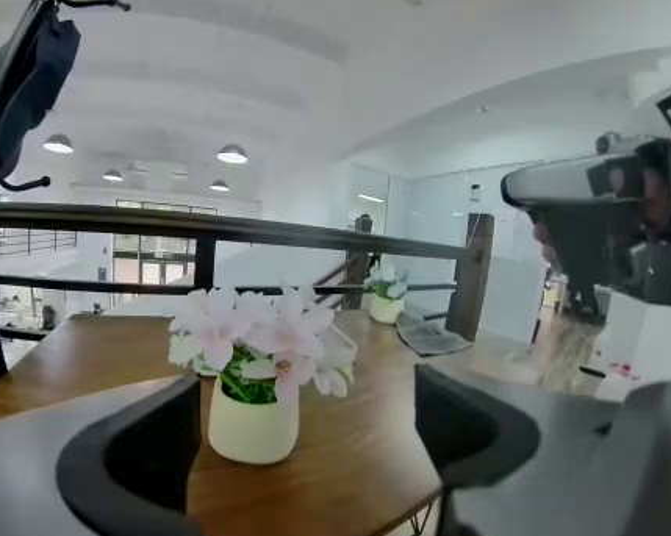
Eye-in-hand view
Question: What is the depth value of the point at x=249, y=424? No need to be exact.
Answer: 186 mm

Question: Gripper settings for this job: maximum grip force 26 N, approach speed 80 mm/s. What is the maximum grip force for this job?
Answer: The maximum grip force is 26 N.

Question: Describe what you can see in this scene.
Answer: A brown wooden table stands beside a dark railing in a bright, white-walled indoor space, with potted flowers on it and a grey cloth lying near the far side. Dome-shaped lamps hang from the ceiling beyond the railing, and glass panels stand to the right. Parts of a gripper show at the bottom of the view, and another dark and silver device is at the right edge.

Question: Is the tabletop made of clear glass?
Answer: No, it looks like brown wood.

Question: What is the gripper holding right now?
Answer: Nothing; its jaws are open.

